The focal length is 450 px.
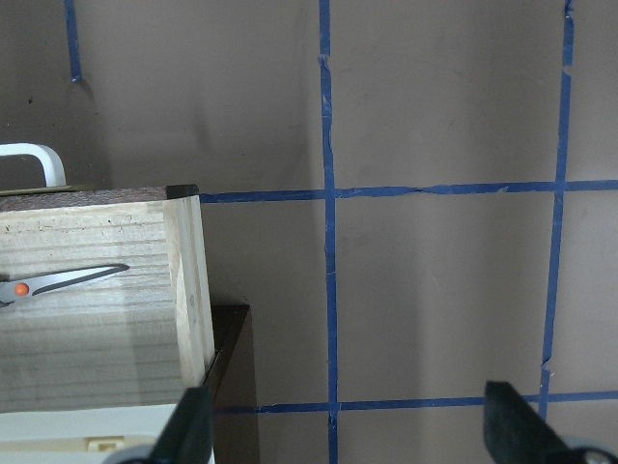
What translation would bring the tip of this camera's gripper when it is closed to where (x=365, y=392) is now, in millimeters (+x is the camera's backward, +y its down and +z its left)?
(-342, 122, -49)

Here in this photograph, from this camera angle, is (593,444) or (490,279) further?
(593,444)

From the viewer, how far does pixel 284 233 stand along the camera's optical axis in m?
0.47

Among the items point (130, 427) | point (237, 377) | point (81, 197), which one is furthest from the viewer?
point (237, 377)

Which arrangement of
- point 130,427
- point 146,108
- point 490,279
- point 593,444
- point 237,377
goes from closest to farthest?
point 130,427
point 237,377
point 146,108
point 490,279
point 593,444

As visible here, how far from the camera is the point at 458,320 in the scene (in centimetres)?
48.8

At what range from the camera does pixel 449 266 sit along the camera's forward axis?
47.7 cm

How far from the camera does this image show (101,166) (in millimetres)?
454

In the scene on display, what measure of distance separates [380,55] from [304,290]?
0.25 meters

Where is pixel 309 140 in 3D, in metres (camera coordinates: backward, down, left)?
(-0.452, -0.092, 0.002)

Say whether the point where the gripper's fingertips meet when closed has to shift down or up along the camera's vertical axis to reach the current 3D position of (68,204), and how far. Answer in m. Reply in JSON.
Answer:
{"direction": "up", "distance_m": 0.074}

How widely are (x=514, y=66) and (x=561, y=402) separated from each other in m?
0.37

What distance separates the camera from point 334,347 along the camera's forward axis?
492 mm

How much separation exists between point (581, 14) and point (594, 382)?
391 millimetres

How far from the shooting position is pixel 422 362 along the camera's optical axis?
0.50m

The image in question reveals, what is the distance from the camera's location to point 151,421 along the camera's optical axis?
25.6 cm

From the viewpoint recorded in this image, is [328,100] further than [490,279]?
No

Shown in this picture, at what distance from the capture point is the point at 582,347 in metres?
0.50

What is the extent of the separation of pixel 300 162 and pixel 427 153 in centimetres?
12.9

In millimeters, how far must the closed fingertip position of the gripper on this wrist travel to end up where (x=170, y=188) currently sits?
171

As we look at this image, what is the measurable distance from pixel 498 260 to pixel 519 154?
112mm

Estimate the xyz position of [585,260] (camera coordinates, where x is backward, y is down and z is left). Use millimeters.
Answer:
(-478, 30, -293)

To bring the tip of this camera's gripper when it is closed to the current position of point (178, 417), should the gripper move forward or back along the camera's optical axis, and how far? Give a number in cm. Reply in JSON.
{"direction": "back", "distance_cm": 3.7}

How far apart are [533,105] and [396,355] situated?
0.968 ft

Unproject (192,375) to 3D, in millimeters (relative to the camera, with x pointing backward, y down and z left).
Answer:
(-306, 98, 81)

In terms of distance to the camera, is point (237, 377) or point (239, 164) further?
point (239, 164)

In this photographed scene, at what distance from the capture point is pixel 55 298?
1.152 ft
